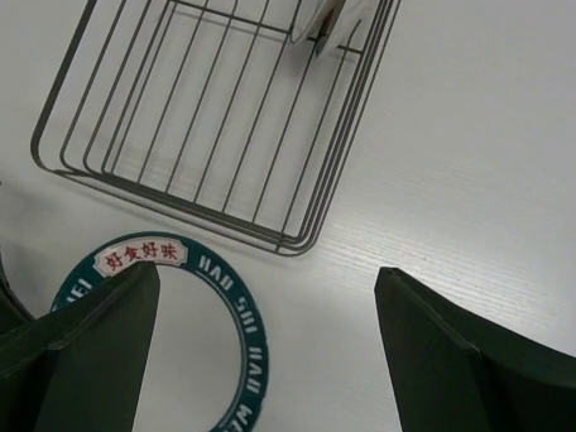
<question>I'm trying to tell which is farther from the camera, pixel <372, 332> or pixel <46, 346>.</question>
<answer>pixel <372, 332></answer>
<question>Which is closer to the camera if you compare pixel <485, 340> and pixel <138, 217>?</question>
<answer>pixel <485, 340></answer>
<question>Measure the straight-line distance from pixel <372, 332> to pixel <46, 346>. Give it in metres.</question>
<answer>0.407 m</answer>
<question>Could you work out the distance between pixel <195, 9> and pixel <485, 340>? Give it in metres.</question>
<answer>0.508 m</answer>
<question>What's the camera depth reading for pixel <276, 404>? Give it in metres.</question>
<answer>0.461 m</answer>
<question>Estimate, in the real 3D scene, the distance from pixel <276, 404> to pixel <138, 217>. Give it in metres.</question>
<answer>0.224 m</answer>
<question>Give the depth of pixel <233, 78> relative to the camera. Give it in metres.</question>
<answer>0.500 m</answer>
